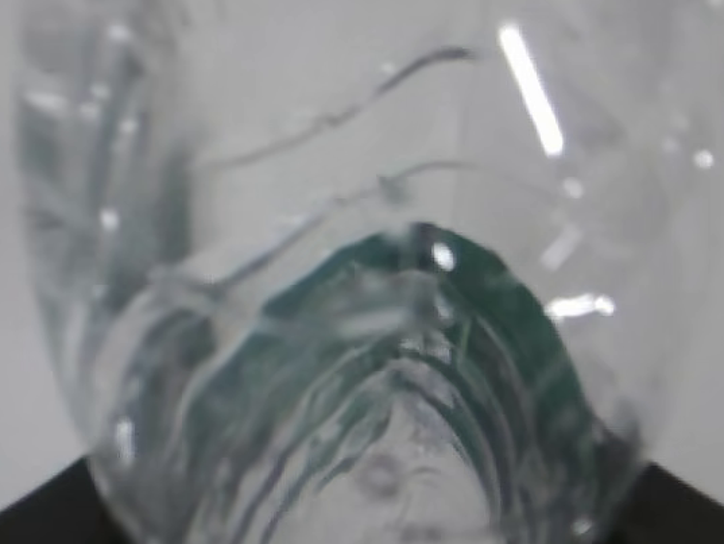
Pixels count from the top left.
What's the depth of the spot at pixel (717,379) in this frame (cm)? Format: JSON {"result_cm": 32.8}
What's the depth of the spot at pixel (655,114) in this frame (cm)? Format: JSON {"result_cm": 33.9}
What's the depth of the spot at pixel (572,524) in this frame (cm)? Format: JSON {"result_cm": 8.3}
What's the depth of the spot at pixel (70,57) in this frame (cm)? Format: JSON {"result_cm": 28.5}
